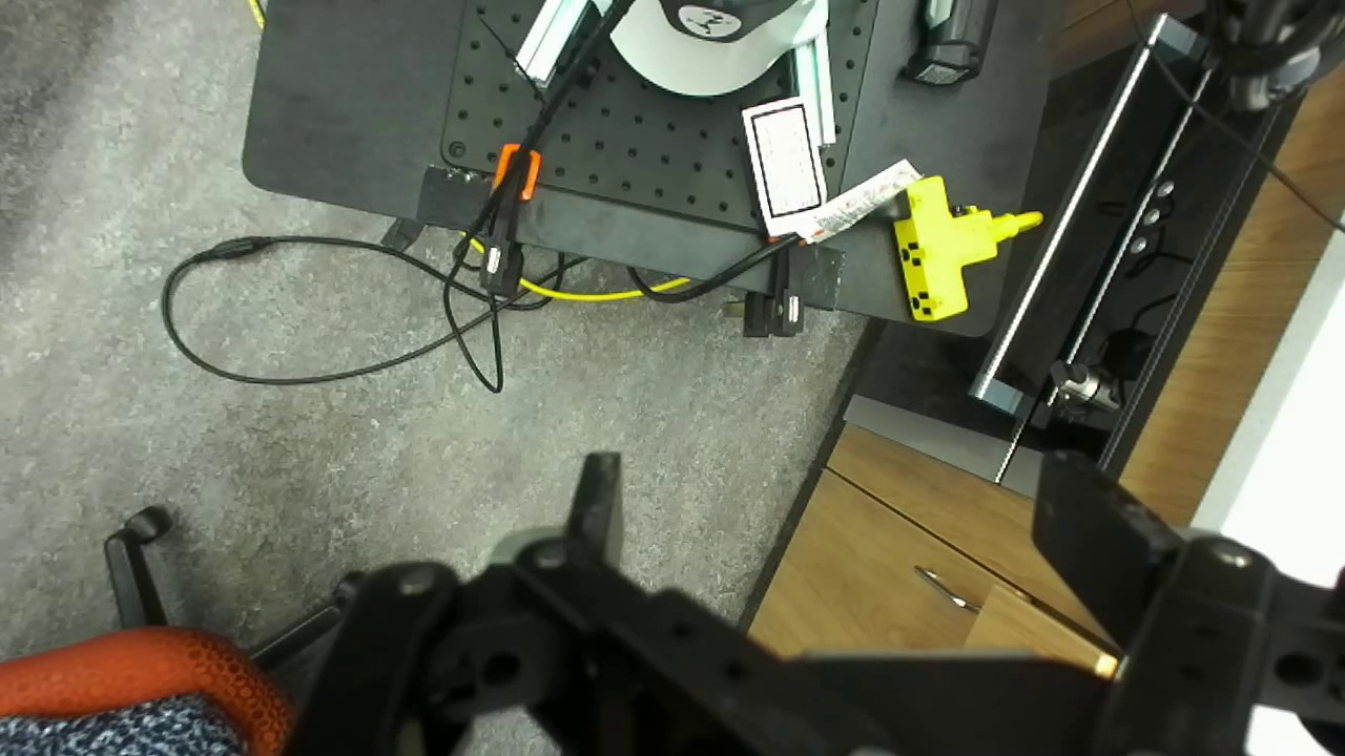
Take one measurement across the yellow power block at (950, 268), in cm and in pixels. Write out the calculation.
Physical span ≈ 9.6 cm
Edge pixels: (932, 321), (973, 206)
Span in pixels = √((973 - 932)² + (321 - 206)²) = 122 px
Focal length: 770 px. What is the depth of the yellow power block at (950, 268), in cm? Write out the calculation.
Depth = focal length × physical span / span in pixels = 770 × 9.6 / 122 = 60.6 cm
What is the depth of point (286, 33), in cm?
57.8
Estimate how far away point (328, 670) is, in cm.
9.1
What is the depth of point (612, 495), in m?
0.138
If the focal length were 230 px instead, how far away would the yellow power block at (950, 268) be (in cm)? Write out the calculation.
Depth = focal length × physical span / span in pixels = 230 × 9.6 / 122 = 18.1 cm
